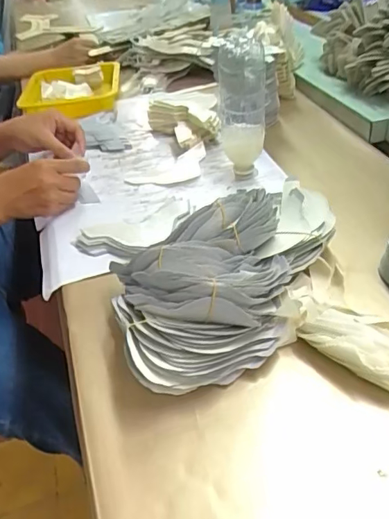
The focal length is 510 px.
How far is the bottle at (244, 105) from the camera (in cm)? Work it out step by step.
Endpoints: (241, 31), (241, 179)
Actual span ≈ 20.4 cm
Span in pixels = 179 - 31 = 148 px
Depth = focal length · actual span / span in pixels = 510 · 20.4 / 148 = 70.3 cm
